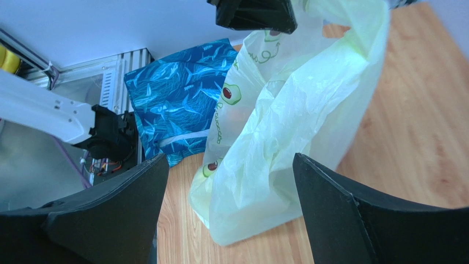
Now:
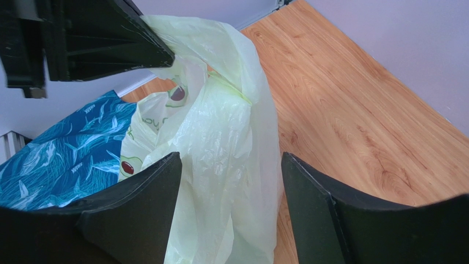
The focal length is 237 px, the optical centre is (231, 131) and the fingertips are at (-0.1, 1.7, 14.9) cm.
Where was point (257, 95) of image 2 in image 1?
[378, 58]
